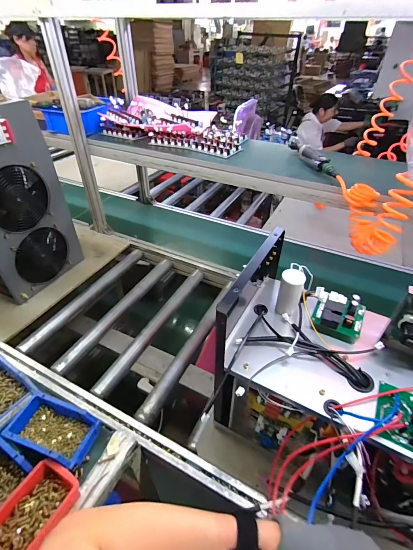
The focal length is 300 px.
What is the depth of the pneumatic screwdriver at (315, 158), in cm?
93.4
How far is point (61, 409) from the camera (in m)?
0.610
